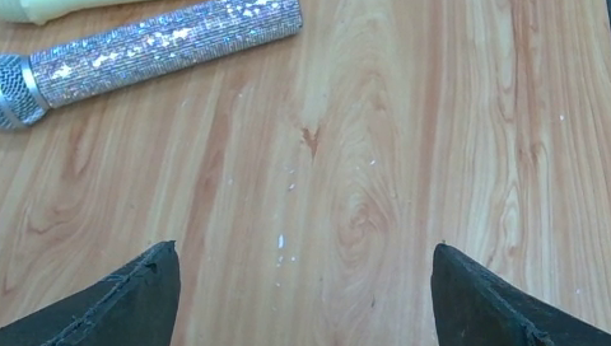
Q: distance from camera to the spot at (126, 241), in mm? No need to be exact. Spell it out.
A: Three hundred forty-two millimetres.
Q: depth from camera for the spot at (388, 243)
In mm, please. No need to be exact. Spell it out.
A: Three hundred twenty-eight millimetres.
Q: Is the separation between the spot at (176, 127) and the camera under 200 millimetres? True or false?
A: False.
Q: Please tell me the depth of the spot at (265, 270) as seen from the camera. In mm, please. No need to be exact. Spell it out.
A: Three hundred twenty-six millimetres.
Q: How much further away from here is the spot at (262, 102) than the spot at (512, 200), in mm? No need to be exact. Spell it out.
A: Fifty-one millimetres.
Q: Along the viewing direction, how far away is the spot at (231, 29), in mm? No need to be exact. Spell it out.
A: Three hundred eighty-two millimetres.
